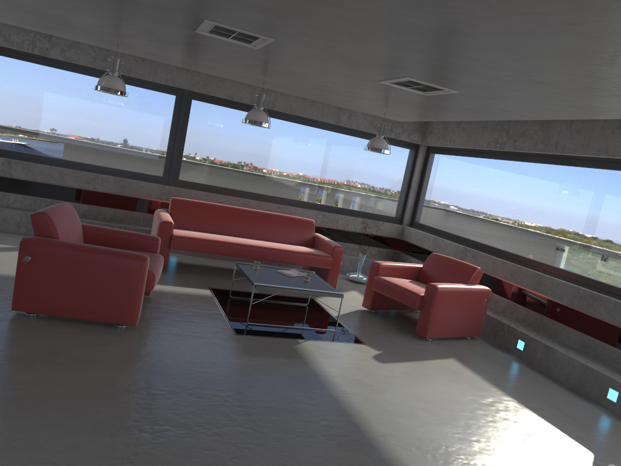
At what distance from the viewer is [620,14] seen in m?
2.37

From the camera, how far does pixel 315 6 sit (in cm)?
319

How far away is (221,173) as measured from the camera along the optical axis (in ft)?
28.6

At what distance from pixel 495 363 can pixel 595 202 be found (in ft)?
7.39

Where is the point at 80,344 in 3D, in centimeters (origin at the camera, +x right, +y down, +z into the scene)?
(-180, 88, 421)

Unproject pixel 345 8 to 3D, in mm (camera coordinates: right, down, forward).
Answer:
(202, -1295, 3108)

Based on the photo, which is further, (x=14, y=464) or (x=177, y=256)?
(x=177, y=256)

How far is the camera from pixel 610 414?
16.6 ft

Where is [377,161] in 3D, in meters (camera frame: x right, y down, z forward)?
(1.20, -1.27, 9.61)

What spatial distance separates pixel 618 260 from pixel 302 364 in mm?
3754

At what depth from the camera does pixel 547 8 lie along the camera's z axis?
8.15 feet

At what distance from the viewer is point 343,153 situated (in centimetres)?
936

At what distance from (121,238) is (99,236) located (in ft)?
0.72

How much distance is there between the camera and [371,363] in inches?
202

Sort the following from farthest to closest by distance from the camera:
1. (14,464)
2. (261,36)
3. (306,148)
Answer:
(306,148)
(261,36)
(14,464)

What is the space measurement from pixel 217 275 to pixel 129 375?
3.49 m

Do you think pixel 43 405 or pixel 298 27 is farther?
pixel 298 27

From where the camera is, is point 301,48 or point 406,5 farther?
point 301,48

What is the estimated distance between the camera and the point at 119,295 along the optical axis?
463 cm

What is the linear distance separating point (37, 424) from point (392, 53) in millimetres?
3345

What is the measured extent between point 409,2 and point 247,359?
10.1ft

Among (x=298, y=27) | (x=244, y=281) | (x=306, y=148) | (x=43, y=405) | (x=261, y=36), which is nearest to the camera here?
(x=43, y=405)

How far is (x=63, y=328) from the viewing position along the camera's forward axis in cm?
446
